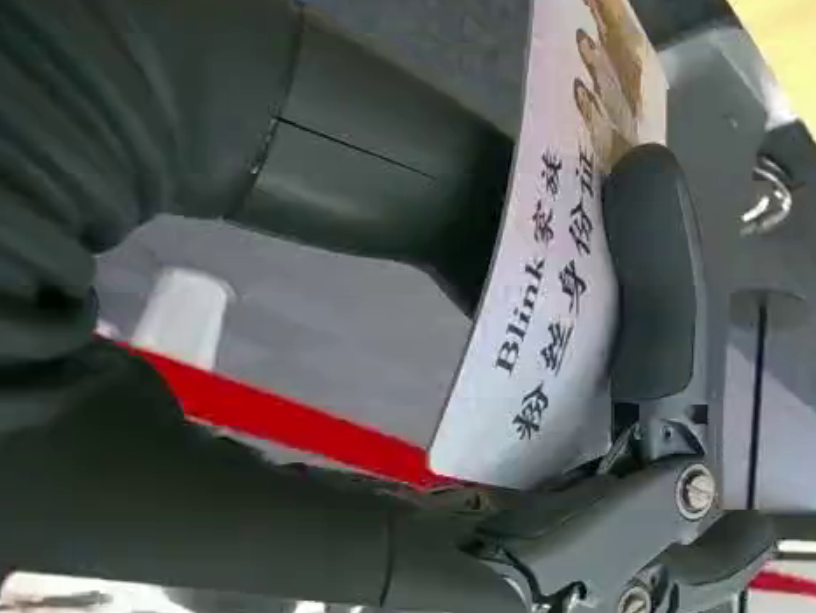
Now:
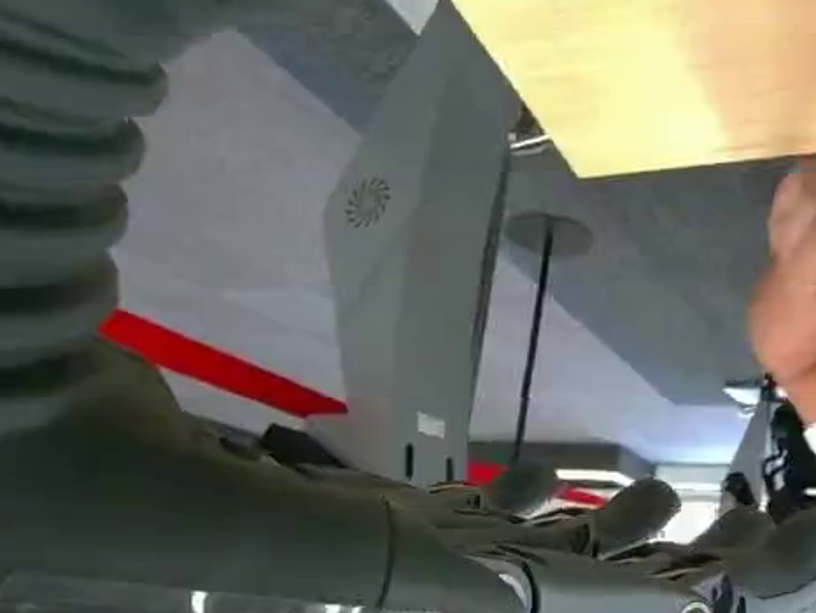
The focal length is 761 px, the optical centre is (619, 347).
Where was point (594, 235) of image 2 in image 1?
[810, 306]
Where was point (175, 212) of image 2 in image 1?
[410, 316]
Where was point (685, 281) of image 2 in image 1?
out of view
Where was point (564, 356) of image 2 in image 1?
[781, 431]
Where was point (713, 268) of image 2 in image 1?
out of view
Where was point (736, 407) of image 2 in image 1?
out of view
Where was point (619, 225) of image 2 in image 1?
out of view
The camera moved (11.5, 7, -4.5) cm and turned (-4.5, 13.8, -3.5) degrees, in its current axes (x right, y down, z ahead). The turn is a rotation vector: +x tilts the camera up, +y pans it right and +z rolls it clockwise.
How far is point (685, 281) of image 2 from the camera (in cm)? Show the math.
In image 1: out of view, so can't triangulate
Depth: about 272.8 cm
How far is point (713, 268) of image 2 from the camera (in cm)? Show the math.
In image 1: out of view, so can't triangulate
Depth: about 259.1 cm
